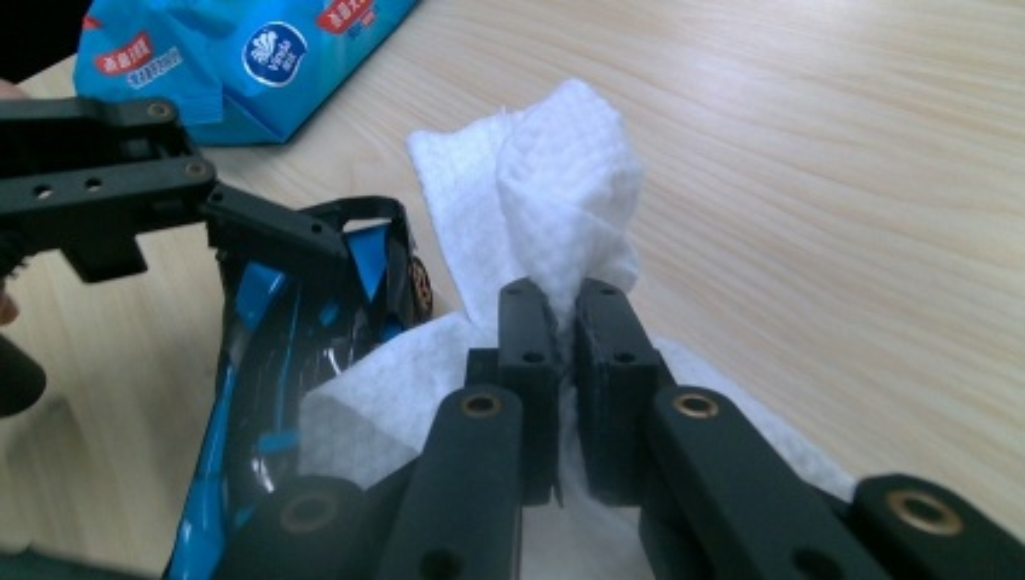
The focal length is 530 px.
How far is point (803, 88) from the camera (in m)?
0.215
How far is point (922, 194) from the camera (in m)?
0.173
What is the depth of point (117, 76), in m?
0.268
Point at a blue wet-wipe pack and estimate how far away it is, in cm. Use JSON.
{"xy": [247, 59], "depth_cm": 25.5}
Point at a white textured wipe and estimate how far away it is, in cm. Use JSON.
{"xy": [528, 175], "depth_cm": 9.0}
